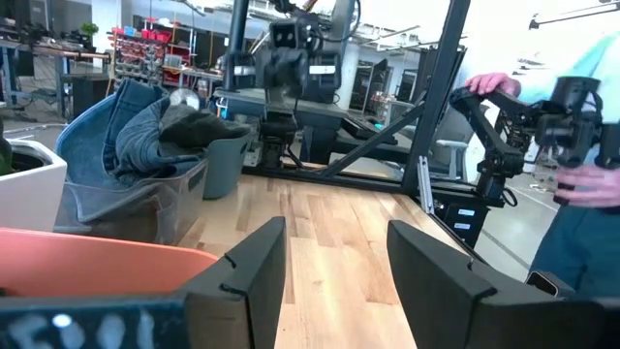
Measured from the fingertips, the blue cap near (111, 137) is 389 mm away.
From the fingertips, the distance to the white pot near (24, 189) comes to 326 mm.
